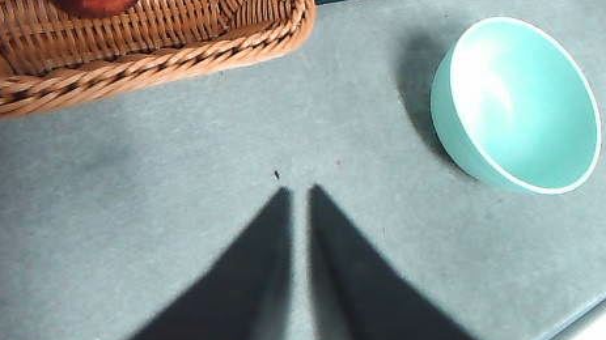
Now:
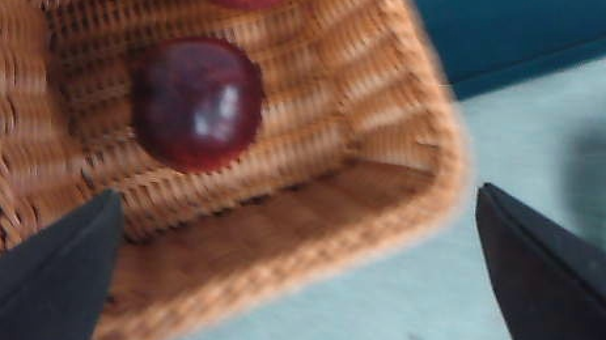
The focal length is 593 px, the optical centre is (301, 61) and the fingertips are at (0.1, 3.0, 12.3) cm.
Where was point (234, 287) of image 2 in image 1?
[126, 73]
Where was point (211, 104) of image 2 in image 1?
out of view
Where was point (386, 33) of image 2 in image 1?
out of view
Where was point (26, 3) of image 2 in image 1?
out of view
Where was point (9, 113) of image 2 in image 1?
out of view
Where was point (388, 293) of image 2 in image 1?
[257, 139]
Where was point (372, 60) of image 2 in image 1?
out of view
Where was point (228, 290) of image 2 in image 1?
[120, 75]
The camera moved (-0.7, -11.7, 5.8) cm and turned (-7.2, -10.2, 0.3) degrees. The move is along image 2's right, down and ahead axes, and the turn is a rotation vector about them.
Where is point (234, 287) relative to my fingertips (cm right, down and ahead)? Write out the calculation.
Match in image 1: (126, 73)
Lens distortion: small
With the camera's turn undone = (126, 73) rotated by (7.2, 10.2, -0.3) degrees = (236, 0)
Parallax in y = 0 - 287 = -287 px
Pixels from centre = 0 - 61 = -61 px
Depth = (focal length · move down - pixels from centre · move ahead) / parallax = (593 · (-11.7) - (-61) · 5.8) / (-287) = (-6938.1 - (-353.8)) / (-287) = -6584.3 / (-287) = 22.9 cm
Right of the camera = (x - centre x) · depth / focal length = (234 - 301) · 22.9 / 593 = -2.6 cm
Down from the camera = (y - centre y) · depth / focal length = (287 - 61) · 22.9 / 593 = 8.7 cm
Offset = (right, down, depth) - fingertips = (-2.6, 8.7, 22.9) - (0.1, 3.0, 12.3) = (-2.7, 5.7, 10.6) cm
If I closed now, would that point be between the fingertips? no
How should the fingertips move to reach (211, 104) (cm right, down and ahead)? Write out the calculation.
Match in image 1: out of view, so can't triangulate
Depth ≈ 24.0 cm
Right of the camera = (x - centre x) · depth / focal length = (211 - 301) · 24.0 / 593 = -3.6 cm
Down from the camera = (y - centre y) · depth / focal length = (104 - 61) · 24.0 / 593 = 1.7 cm
Offset = (right, down, depth) - fingertips = (-3.6, 1.7, 24.0) - (0.1, 3.0, 12.3) = (-3.7, -1.3, 11.7) cm
If I closed now, would that point be between the fingertips? no
